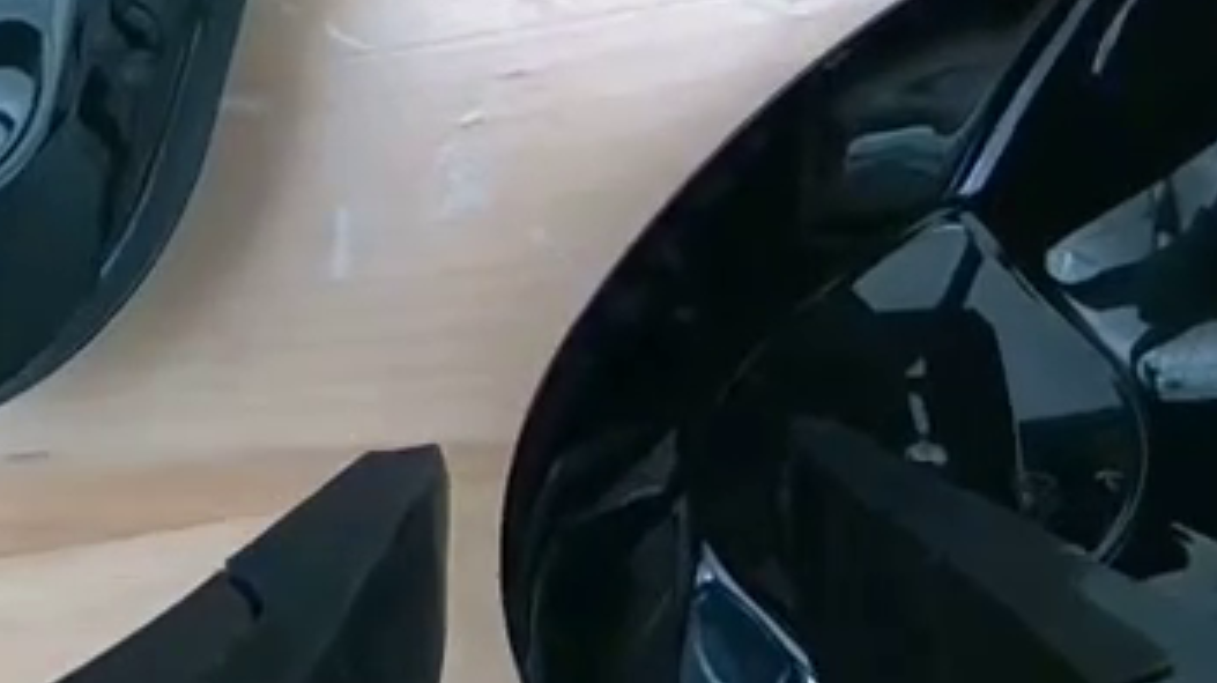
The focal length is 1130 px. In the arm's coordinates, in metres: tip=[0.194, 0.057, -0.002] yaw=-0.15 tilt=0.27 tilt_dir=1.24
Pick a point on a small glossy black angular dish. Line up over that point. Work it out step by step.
Small glossy black angular dish: at (1048, 254)
Where the gripper would land: (595, 446)
Offset right in the picture ~ 0.046 m
Offset up in the picture ~ 0.020 m
Picture right, in the arm's axes = (cos(yaw), sin(yaw)) = (cos(-0.15), sin(-0.15)) = (0.989, -0.149)
Picture up, in the arm's axes = (-sin(yaw), cos(yaw)) = (0.149, 0.989)
Move = offset right * picture right + offset up * picture up = 0.046 * (0.989, -0.149) + 0.020 * (0.149, 0.989) = (0.048, 0.013) m
Target = tip + move = (0.194, 0.057) + (0.048, 0.013) = (0.242, 0.070) m
Length of the move = sqrt(0.048**2 + 0.013**2) = 0.050 m
Lined up already (within 0.02 m)? 0.050 >= 0.02, so no
